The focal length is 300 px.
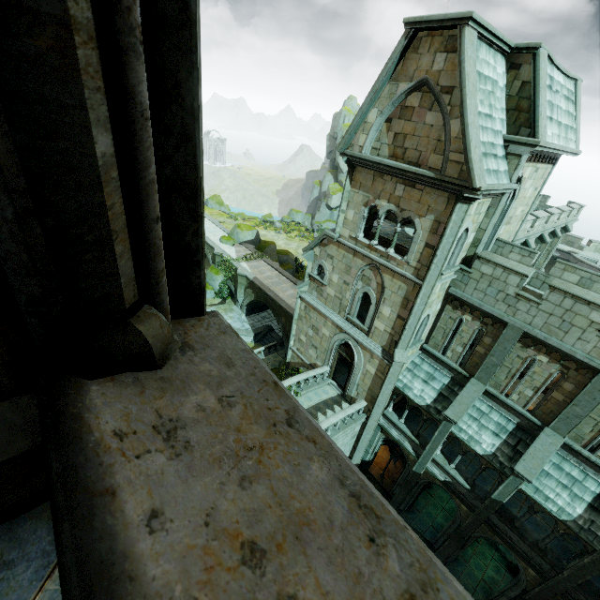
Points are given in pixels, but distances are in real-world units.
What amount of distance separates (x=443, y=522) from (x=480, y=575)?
8.98ft

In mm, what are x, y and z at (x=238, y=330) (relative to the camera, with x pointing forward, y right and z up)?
(30000, -6141, -3047)

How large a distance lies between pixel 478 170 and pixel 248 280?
22.8 metres

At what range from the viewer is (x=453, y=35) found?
31.9 feet

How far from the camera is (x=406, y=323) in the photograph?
549 inches

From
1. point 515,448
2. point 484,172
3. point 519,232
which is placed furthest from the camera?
point 519,232

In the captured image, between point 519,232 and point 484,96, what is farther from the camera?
point 519,232

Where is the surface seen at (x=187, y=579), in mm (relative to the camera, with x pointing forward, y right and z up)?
(599, -224, -559)

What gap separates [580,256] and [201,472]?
52988 mm

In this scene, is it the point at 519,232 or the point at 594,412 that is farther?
the point at 519,232

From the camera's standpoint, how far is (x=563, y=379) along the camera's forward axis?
471 inches

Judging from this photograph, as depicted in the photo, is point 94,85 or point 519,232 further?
point 519,232

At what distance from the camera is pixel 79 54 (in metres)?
0.65

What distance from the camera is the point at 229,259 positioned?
31.6m

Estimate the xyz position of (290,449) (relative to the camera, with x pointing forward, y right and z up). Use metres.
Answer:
(0.93, -0.03, -0.46)

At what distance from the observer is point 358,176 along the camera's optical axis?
1423 cm

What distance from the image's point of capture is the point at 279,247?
48906mm

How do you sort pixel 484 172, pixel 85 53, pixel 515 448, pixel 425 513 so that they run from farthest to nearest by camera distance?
pixel 425 513 → pixel 515 448 → pixel 484 172 → pixel 85 53

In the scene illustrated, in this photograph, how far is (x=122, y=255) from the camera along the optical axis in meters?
0.93

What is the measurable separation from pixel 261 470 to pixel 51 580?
116 centimetres

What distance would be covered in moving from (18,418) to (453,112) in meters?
13.0

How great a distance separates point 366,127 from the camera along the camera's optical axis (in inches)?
509

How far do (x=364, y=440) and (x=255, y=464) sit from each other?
19.4 m
